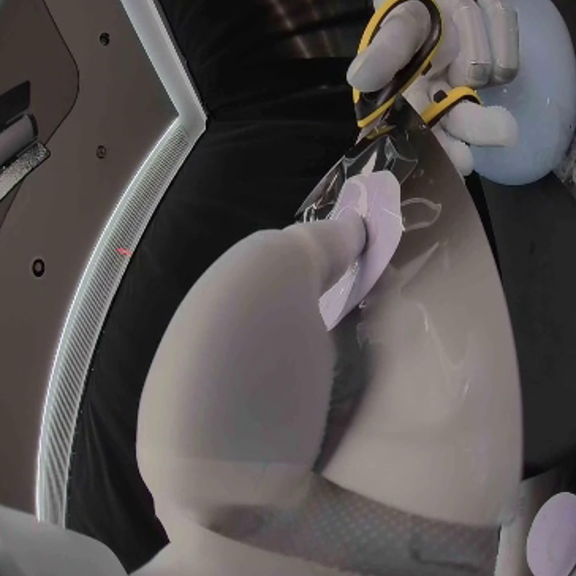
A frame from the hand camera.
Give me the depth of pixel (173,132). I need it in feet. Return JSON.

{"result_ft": 4.1}

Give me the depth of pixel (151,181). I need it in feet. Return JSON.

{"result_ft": 4.0}

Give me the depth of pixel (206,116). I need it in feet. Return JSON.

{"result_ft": 4.8}

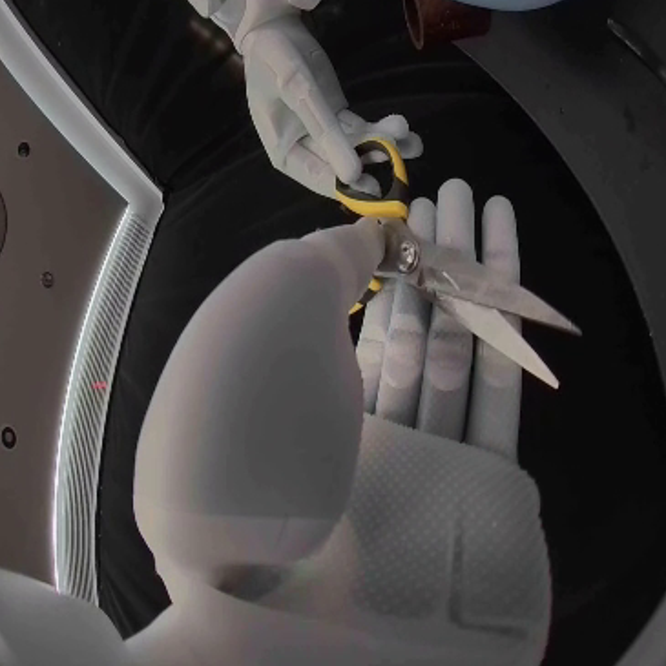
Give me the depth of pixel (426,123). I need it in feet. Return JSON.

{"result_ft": 2.1}

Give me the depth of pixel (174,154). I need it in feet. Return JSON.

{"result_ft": 3.7}

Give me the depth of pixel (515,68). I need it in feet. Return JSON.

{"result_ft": 0.6}

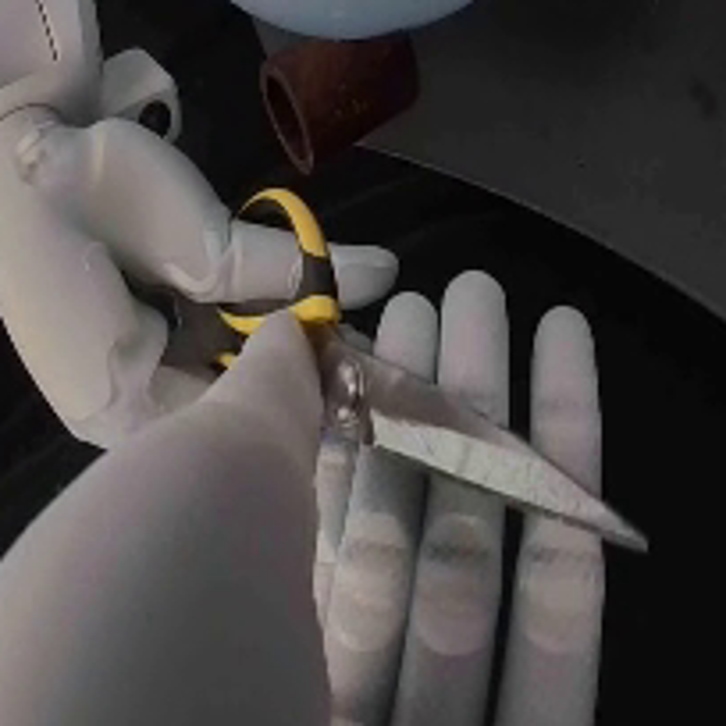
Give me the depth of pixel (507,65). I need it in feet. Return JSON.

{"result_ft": 1.0}

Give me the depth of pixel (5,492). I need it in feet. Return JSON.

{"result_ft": 3.0}

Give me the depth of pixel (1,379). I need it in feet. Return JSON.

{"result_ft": 3.4}

